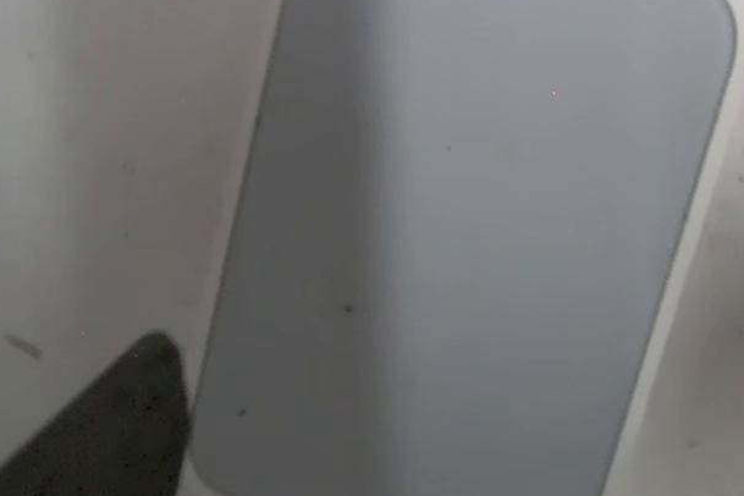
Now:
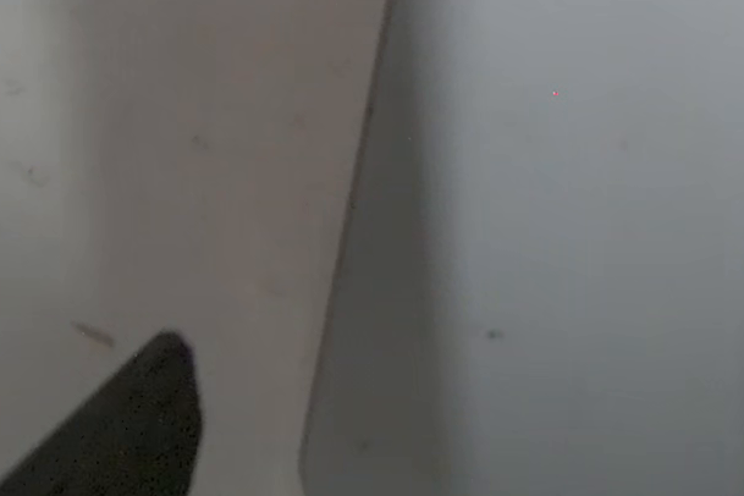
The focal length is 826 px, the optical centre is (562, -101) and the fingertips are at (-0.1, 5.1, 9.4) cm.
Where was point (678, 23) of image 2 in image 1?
[486, 53]
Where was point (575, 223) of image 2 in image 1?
[411, 213]
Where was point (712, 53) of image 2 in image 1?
[510, 76]
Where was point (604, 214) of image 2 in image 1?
[433, 205]
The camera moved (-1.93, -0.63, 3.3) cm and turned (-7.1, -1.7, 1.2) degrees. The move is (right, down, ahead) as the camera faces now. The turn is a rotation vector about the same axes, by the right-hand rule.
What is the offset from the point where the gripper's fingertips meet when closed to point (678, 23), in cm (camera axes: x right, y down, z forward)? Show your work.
In image 1: (486, 53)
Lens distortion: small
Corrected for the turn = (486, 53) rotated by (7.1, 1.7, -1.2) degrees = (514, -50)
Disparity in x = 514 - 678 = -164 px
Pixels from centre = 514 - 562 = -48 px
Depth = (focal length * move right - pixels from centre * move ahead) / disparity = (826 * (-1.93) - (-48) * 3.3) / (-164) = (-1594.18 - (-158.4)) / (-164) = -1435.78 / (-164) = 8.8 cm
Right of the camera = (x - centre x) * depth / focal length = (678 - 562) * 8.8 / 826 = 1.2 cm
Down from the camera = (y - centre y) * depth / focal length = (23 - (-101)) * 8.8 / 826 = 1.3 cm
Offset = (right, down, depth) - fingertips = (1.2, 1.3, 8.8) - (-0.1, 5.1, 9.4) = (1.3, -3.8, -0.6) cm
If I closed now, would that point be between the fingertips? no
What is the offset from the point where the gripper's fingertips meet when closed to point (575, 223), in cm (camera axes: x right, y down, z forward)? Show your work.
In image 1: (411, 213)
Lens distortion: small
Corrected for the turn = (411, 213) rotated by (7.1, 1.7, -1.2) degrees = (447, 102)
Disparity in x = 447 - 575 = -128 px
Pixels from centre = 447 - 562 = -115 px
Depth = (focal length * move right - pixels from centre * move ahead) / disparity = (826 * (-1.93) - (-115) * 3.3) / (-128) = (-1594.18 - (-379.5)) / (-128) = -1214.68 / (-128) = 9.5 cm
Right of the camera: about 0.1 cm
Down from the camera: about 3.5 cm
Offset = (right, down, depth) - fingertips = (0.1, 3.5, 9.5) - (-0.1, 5.1, 9.4) = (0.2, -1.6, 0.1) cm
If I closed now, would that point be between the fingertips? maybe
